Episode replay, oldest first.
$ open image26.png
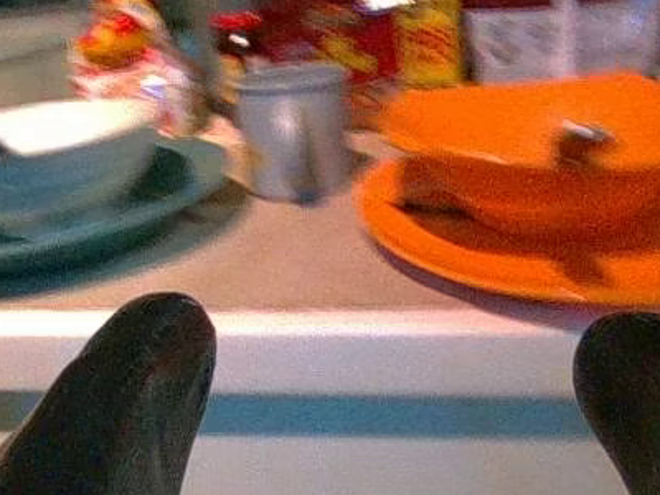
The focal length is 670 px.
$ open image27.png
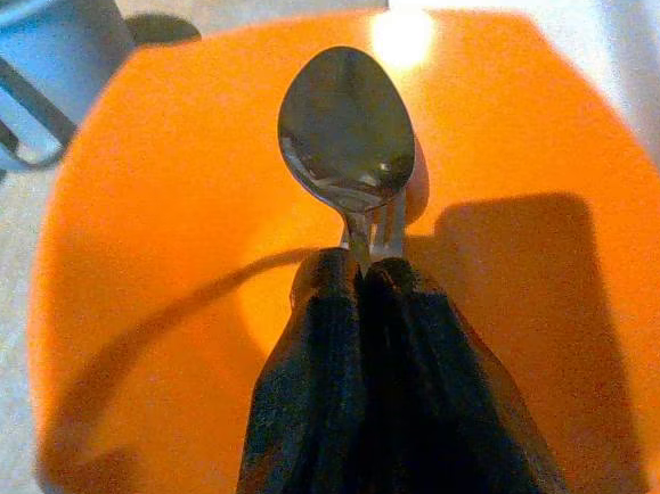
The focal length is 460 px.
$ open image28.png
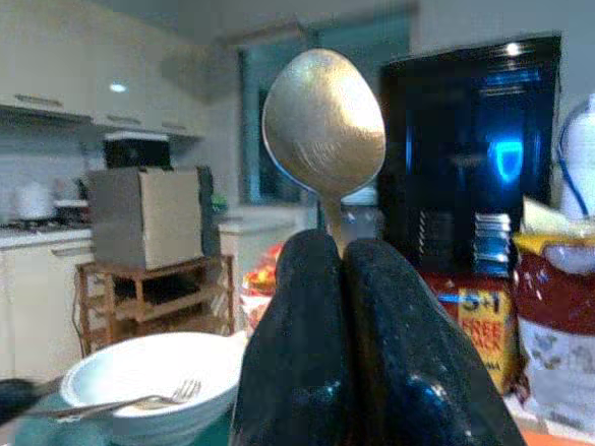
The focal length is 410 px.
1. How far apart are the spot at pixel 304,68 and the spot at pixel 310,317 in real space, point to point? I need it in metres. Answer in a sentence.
As the crow flies, the spot at pixel 304,68 to the spot at pixel 310,317 is 0.091 meters.
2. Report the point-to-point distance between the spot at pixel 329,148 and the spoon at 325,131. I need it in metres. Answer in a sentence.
From the spot at pixel 329,148 to the spoon at 325,131 it is 0.005 meters.
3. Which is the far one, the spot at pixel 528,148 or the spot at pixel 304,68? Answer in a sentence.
Of the spot at pixel 528,148 and the spot at pixel 304,68, the more distant from the viewpoint is the spot at pixel 528,148.
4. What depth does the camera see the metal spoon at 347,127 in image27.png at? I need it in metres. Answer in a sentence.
The camera sees the metal spoon at 347,127 in image27.png at a depth of 0.129 meters.
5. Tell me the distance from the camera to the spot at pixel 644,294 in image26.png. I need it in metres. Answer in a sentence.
Along the camera's viewing axis, the spot at pixel 644,294 in image26.png is 0.250 meters out.
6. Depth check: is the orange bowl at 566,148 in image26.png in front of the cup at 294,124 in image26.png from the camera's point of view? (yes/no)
yes
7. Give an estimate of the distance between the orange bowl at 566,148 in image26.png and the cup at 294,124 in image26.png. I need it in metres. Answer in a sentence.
The distance from the orange bowl at 566,148 in image26.png to the cup at 294,124 in image26.png is 0.191 meters.
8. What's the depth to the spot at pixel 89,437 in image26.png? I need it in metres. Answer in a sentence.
The distance between the lens and the spot at pixel 89,437 in image26.png is 0.064 meters.
